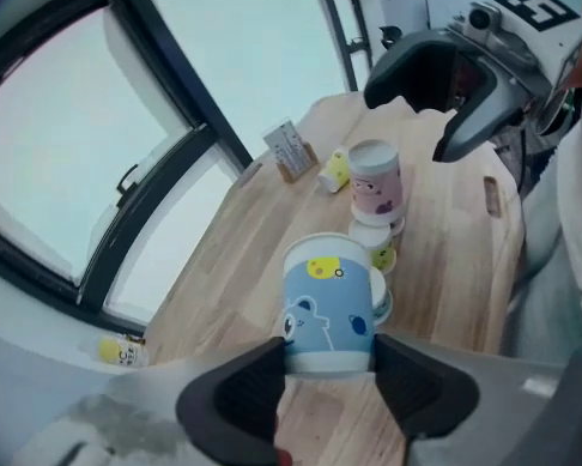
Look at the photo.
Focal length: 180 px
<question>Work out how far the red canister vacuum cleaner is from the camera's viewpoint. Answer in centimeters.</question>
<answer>Not found</answer>
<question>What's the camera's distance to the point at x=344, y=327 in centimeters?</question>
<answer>Around 8.0 centimeters</answer>
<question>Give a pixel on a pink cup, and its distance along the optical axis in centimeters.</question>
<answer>x=375, y=179, 16.6 centimeters</answer>
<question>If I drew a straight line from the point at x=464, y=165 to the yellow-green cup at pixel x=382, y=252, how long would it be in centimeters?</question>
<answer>Around 32.1 centimeters</answer>
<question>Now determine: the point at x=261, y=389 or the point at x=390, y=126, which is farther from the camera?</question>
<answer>The point at x=390, y=126</answer>
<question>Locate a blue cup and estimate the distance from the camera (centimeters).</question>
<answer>x=329, y=300, 8.9 centimeters</answer>
